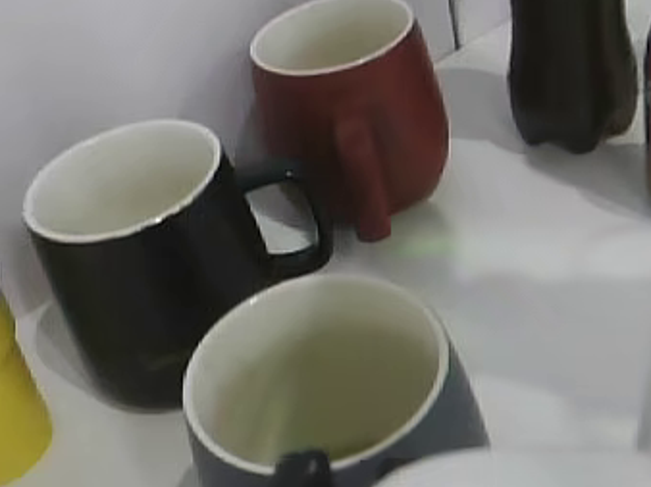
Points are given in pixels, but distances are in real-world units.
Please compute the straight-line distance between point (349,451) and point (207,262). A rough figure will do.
9 cm
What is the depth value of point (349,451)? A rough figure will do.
33 cm
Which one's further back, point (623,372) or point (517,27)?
point (517,27)
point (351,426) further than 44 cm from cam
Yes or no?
no
